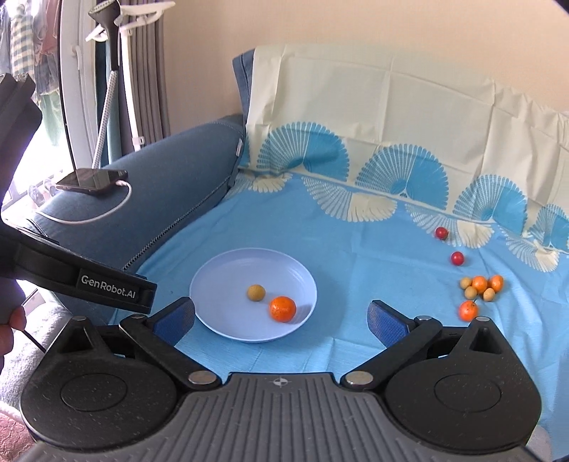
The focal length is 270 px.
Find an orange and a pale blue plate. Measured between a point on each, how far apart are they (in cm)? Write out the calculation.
Orange: at (281, 307), depth ≈ 37.5 cm
Pale blue plate: at (220, 284), depth ≈ 43.1 cm
Offset in the image plane ≈ 10.4 cm
Depth offset = 43.1 - 37.5 = 5.6 cm
Straight-line distance = sqrt(offset in the image plane^2 + depth offset^2) = sqrt(10.4^2 + 5.6^2) = 11.8 cm
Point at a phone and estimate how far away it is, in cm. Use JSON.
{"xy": [84, 180], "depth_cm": 38.6}
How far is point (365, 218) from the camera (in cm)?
62.8
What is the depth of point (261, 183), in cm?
73.0
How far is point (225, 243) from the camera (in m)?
0.54
